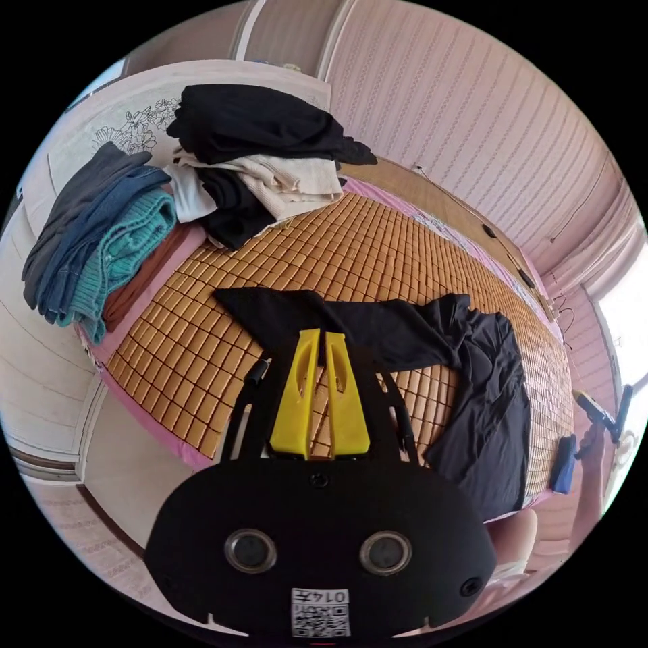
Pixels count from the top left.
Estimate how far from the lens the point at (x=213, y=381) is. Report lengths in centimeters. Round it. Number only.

25

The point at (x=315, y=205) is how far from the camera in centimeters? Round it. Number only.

34

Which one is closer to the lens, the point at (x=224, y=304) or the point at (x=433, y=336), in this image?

point at (x=224, y=304)

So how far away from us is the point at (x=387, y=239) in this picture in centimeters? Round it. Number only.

51

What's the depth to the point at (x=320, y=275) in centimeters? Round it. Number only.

39

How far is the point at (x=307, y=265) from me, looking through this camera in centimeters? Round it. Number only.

39

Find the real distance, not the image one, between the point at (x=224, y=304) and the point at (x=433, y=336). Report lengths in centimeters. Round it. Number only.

41

